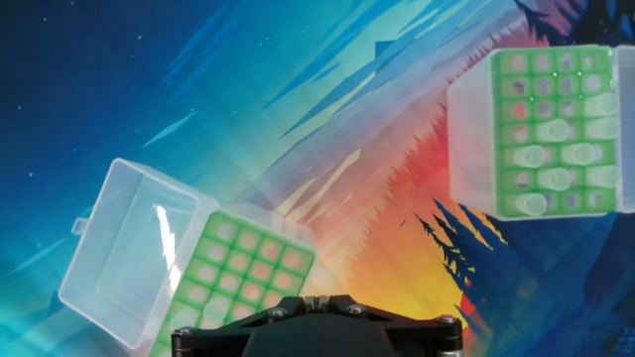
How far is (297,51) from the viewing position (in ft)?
1.500

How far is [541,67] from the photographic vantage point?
0.325 metres

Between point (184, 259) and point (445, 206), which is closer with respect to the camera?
point (184, 259)

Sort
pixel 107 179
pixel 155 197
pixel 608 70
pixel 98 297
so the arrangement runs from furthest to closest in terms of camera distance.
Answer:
pixel 155 197
pixel 98 297
pixel 107 179
pixel 608 70

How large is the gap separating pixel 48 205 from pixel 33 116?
0.302 feet

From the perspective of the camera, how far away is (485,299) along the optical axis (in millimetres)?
470

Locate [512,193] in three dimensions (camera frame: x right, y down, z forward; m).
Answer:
(0.139, 0.007, 0.327)

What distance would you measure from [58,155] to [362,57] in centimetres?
32.7

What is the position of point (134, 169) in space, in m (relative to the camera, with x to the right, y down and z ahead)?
(-0.157, -0.013, 0.376)

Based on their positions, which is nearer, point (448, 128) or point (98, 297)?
point (98, 297)

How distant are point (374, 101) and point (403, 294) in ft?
0.663

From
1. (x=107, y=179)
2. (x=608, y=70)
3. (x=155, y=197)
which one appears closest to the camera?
(x=608, y=70)

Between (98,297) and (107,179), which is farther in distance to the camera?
(98,297)

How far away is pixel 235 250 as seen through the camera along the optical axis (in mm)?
329

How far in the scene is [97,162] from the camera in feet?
1.511

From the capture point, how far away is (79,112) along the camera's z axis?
1.502 feet

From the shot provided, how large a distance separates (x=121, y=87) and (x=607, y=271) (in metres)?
0.536

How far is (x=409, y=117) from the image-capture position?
46.1 cm

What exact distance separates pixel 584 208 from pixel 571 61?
0.107 metres

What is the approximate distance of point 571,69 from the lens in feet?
1.065

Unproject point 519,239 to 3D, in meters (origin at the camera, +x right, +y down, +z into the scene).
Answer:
(0.205, 0.057, 0.467)

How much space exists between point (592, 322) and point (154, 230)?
464 mm

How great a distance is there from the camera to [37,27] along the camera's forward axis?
1.489 feet
